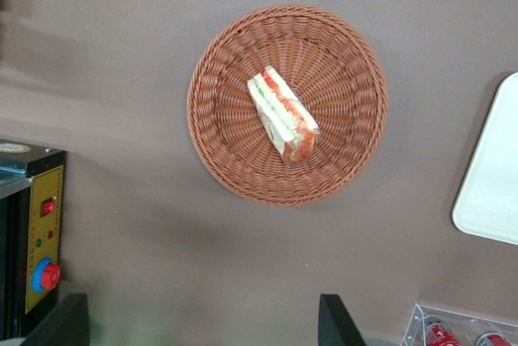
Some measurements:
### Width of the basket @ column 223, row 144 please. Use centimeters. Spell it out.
twenty-nine centimetres

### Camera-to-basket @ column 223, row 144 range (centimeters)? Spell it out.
sixty-three centimetres

